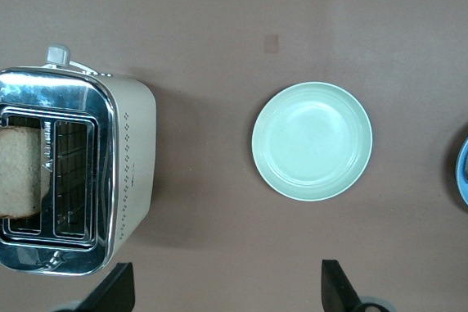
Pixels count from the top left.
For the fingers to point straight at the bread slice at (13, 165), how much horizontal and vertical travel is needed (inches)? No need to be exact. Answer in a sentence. Move 10 inches left and 1 inch up.
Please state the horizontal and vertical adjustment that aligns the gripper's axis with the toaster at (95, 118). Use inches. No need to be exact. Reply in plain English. Needs 6 inches left and 3 inches up to point at the toaster.
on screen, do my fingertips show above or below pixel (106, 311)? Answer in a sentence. The fingertips appear above pixel (106, 311) in the image.
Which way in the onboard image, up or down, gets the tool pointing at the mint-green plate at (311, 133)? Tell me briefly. Up from the camera's view.
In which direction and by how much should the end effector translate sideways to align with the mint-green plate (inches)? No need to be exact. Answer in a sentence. It's 4 inches right.
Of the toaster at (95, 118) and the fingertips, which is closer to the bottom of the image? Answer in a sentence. The fingertips are nearer the bottom of the image than the toaster at (95, 118).
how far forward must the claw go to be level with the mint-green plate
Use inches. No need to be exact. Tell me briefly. 15 inches.
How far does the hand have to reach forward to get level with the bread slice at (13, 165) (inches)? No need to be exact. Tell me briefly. Around 7 inches forward.
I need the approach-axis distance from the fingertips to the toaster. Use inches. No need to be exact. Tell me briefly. 8 inches from the fingertips.
